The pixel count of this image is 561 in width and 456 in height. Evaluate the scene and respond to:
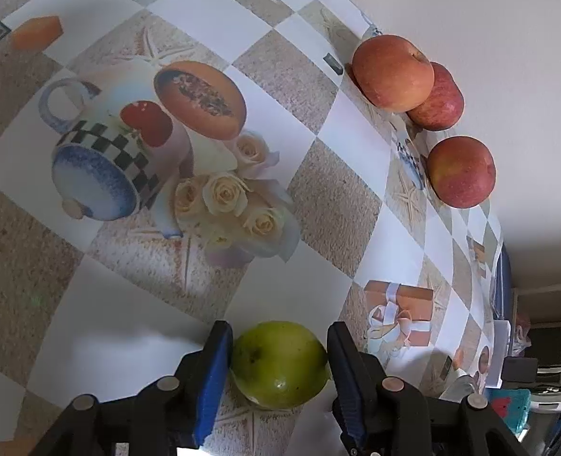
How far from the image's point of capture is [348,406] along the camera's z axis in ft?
0.250

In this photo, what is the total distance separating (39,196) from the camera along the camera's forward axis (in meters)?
0.087

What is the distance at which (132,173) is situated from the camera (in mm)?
113

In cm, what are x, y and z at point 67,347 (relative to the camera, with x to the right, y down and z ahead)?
(-8.3, 4.4, 8.4)

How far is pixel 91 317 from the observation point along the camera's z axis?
3.66 inches

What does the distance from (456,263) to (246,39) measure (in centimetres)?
29.1

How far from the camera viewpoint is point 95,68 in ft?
0.346

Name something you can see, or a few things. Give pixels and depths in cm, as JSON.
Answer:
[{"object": "green apple", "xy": [279, 364], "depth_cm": 10.1}]

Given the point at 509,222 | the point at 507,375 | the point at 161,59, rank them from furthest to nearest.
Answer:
the point at 509,222 → the point at 507,375 → the point at 161,59

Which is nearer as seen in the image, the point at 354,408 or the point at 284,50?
the point at 354,408

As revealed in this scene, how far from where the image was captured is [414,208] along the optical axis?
0.768 feet

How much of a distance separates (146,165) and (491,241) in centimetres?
50.3

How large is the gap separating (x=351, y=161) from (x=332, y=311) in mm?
99

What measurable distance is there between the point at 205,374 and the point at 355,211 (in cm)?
14.0

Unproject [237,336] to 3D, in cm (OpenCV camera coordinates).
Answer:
(-2.0, 5.0, 12.8)

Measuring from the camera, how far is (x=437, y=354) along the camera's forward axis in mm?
235

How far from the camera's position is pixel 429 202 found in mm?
261
